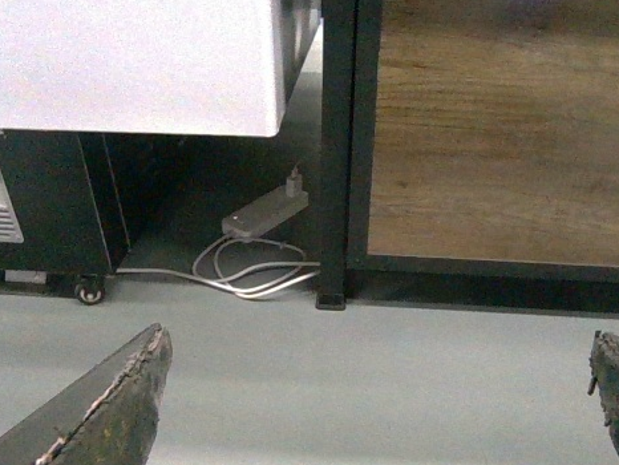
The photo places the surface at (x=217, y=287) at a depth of 95.2cm.
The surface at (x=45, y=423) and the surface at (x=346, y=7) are 64.5cm apart.
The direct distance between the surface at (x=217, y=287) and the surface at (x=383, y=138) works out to 41.5cm.
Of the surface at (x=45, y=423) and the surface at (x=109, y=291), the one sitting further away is the surface at (x=109, y=291).
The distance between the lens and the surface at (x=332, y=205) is 79.0cm.
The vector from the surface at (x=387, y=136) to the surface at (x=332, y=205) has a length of 13.3cm.
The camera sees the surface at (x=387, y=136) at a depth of 72.5cm.
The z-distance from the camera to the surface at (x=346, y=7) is 63.9cm.
